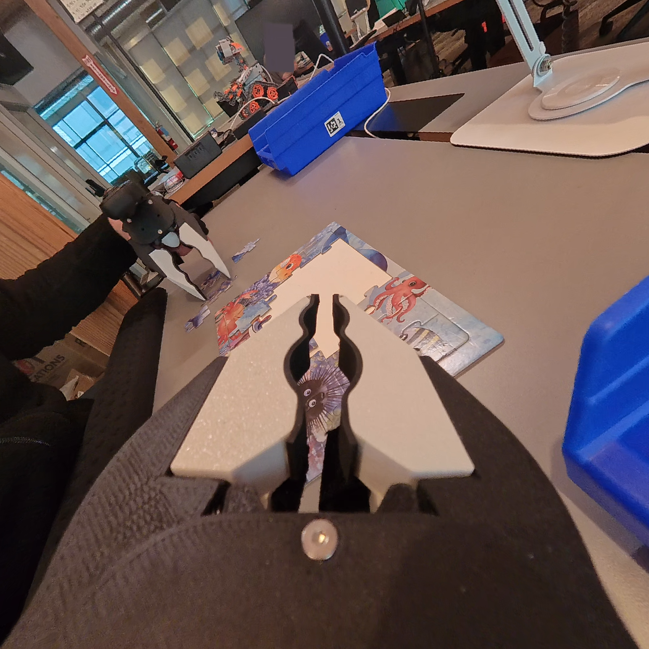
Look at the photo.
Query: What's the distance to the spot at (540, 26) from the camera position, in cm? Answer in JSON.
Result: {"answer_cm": 183.3}
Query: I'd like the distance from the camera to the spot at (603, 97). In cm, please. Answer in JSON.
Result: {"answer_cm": 28.6}
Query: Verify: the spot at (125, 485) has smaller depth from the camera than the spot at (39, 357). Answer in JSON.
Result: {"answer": true}
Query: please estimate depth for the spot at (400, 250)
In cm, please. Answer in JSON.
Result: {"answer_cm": 31.2}
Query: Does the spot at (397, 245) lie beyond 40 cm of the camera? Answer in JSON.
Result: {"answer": false}
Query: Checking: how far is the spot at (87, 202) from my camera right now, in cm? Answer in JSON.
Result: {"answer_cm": 442.8}
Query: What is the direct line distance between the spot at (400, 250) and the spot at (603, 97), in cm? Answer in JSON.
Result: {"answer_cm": 22.6}
